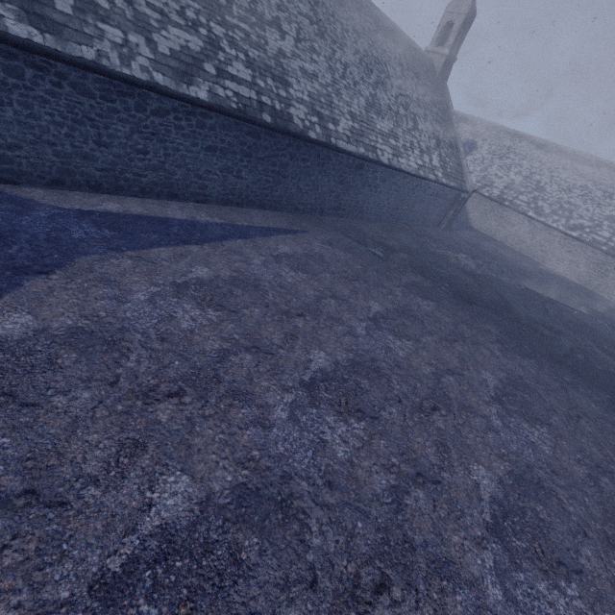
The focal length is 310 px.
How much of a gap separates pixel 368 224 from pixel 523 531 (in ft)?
45.2

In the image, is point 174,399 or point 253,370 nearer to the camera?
point 174,399

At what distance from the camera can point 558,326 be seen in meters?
13.4

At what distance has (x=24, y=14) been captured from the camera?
587 cm

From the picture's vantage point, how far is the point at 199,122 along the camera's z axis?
865cm

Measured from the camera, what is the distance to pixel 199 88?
26.9 ft

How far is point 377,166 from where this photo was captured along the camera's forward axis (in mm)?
14461

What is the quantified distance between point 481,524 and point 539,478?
203cm

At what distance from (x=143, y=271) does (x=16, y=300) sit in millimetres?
2023

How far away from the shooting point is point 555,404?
308 inches

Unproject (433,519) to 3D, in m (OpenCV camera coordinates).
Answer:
(1.70, 2.86, 4.14)

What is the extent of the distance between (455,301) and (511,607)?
357 inches

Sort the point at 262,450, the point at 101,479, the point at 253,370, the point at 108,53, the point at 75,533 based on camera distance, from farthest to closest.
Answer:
1. the point at 108,53
2. the point at 253,370
3. the point at 262,450
4. the point at 101,479
5. the point at 75,533

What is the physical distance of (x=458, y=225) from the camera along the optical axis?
27.4 metres

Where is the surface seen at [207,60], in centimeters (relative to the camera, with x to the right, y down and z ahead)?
(-279, -686, 853)

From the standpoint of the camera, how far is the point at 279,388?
5016mm

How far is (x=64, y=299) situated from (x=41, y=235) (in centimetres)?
209

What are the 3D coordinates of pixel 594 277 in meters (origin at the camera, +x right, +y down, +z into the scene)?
(22.61, -2.39, 24.23)

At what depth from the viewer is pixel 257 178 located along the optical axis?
35.7 feet

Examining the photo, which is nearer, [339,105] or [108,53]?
[108,53]

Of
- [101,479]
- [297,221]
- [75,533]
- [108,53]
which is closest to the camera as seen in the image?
[75,533]

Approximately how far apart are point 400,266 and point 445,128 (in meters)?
14.4
